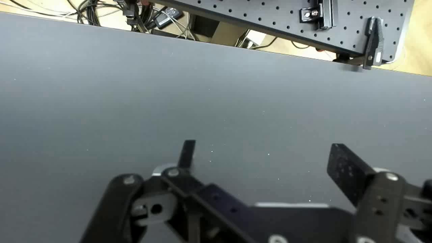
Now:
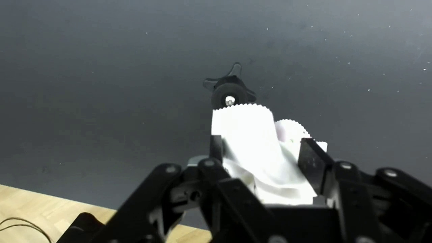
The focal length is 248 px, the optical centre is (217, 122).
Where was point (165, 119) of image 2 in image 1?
out of view
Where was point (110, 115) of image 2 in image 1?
out of view
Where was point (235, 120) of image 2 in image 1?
out of view
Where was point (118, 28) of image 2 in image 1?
[82, 215]
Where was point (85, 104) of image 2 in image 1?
out of view
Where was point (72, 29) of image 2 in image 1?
[42, 222]
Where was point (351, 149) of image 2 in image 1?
out of view
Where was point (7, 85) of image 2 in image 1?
out of view
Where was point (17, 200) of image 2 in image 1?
out of view
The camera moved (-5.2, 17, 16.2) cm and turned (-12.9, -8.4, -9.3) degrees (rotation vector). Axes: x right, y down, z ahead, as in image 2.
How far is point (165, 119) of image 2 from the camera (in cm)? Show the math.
In image 1: out of view, so can't triangulate
Depth by eye ≈ 42.3 cm
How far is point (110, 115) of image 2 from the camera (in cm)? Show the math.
In image 1: out of view, so can't triangulate
Depth by eye ≈ 42.5 cm
